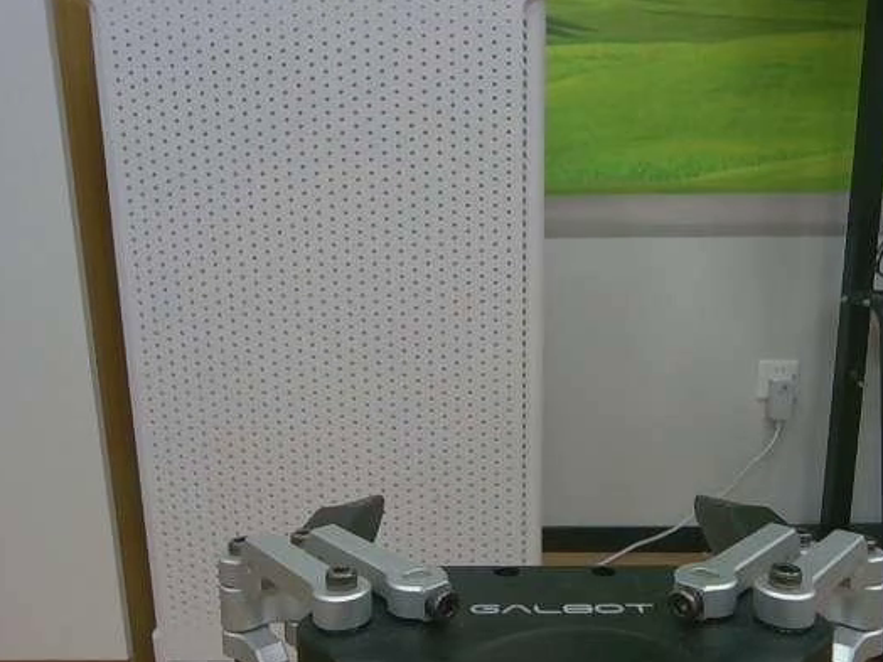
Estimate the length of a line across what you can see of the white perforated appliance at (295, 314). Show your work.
Physical span ~ 53.9 cm
Endpoints: (123, 314), (540, 314)
Span in the image = 540 - 123 = 417 px
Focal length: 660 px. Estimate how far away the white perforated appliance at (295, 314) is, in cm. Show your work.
Distance = focal length * physical span / span in the image = 660 * 53.9 / 417 = 85.3 cm
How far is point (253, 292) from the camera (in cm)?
84.5
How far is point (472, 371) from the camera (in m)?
0.858
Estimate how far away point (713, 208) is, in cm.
131.5
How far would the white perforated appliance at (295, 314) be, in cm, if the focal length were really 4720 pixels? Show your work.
Distance = focal length * physical span / span in the image = 4720 * 53.9 / 417 = 610.1 cm
